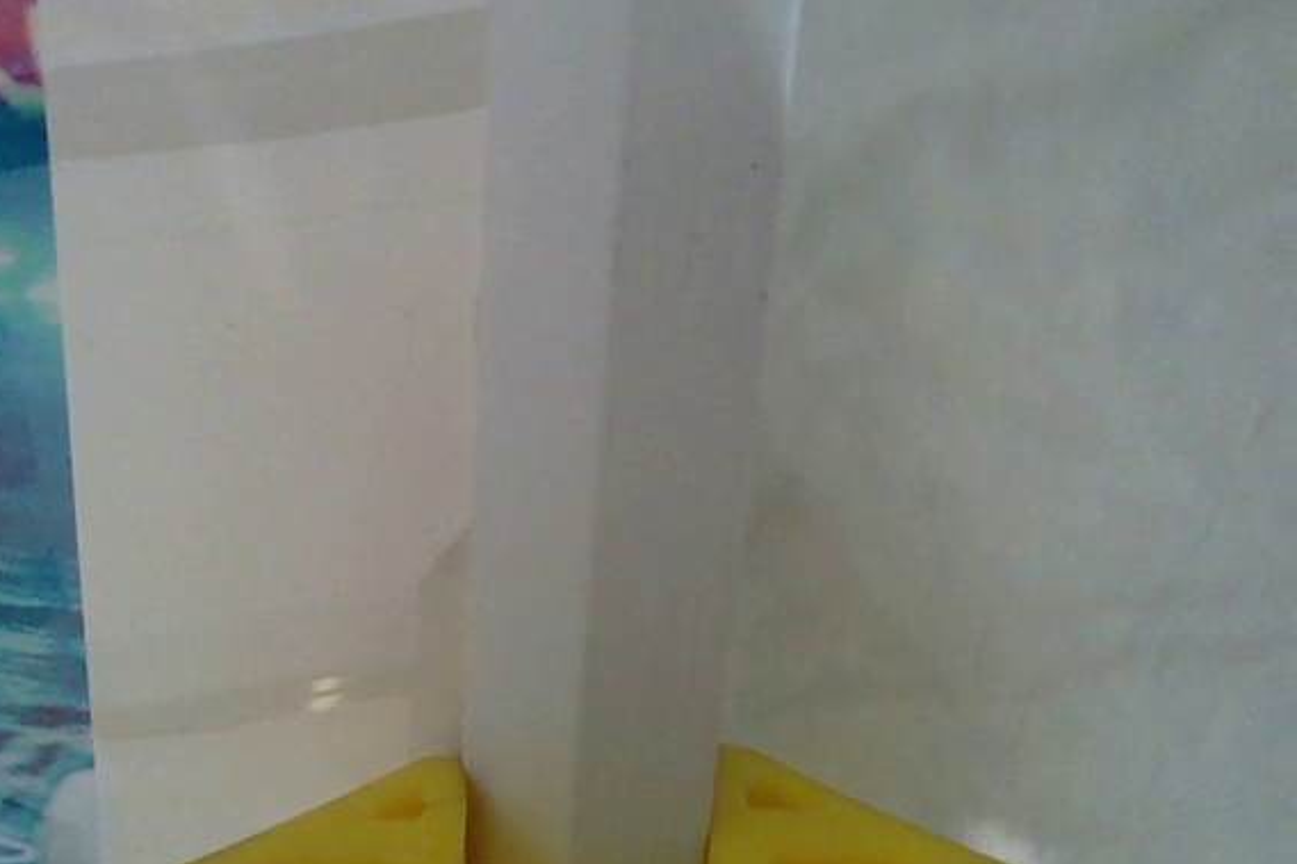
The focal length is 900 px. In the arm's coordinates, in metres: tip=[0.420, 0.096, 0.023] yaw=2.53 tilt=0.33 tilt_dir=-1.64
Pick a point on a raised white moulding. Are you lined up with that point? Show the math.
Raised white moulding: at (614, 379)
Where the gripper would land: (571, 810)
Error right in the picture ≈ 0.006 m
Error up in the picture ≈ 0.045 m
Picture right, in the arm's axes = (cos(yaw), sin(yaw)) = (cos(2.53), sin(2.53)) = (-0.819, 0.574)
Picture up, in the arm's axes = (-sin(yaw), cos(yaw)) = (-0.574, -0.819)
Move = error right × picture right + error up × picture up = 0.006 × (-0.819, 0.574) + 0.045 × (-0.574, -0.819) = (-0.031, -0.033) m
New position = tip + move = (0.420, 0.096) + (-0.031, -0.033) = (0.389, 0.063) m
Length of the move = √((-0.031)² + (-0.033)²) = 0.045 m
Lined up (within 0.02 m)? 0.045 ≥ 0.02, so no
